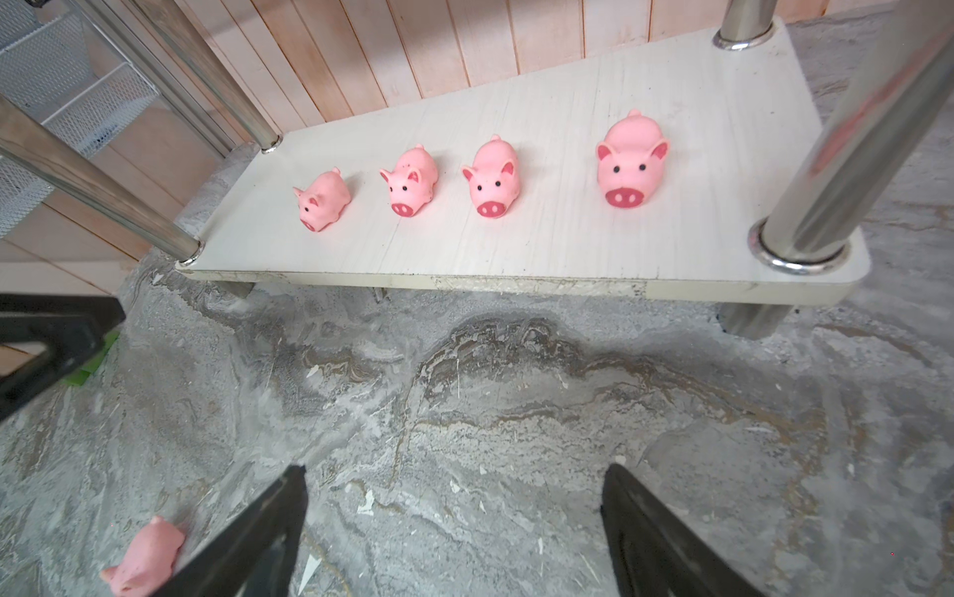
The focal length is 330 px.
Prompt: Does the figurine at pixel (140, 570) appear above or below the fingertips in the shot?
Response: The figurine at pixel (140, 570) appears below the fingertips in the shot.

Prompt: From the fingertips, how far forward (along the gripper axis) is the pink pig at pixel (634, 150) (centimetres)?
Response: About 12.1cm along the axis.

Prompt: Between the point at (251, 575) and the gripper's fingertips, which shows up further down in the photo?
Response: The point at (251, 575) is further down in the photo.

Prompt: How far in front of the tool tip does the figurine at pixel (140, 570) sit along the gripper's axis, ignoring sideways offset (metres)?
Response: 0.060m or so.

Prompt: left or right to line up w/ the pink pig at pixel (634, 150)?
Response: That's right.

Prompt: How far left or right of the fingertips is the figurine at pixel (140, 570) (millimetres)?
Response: My estimate is 217mm left.

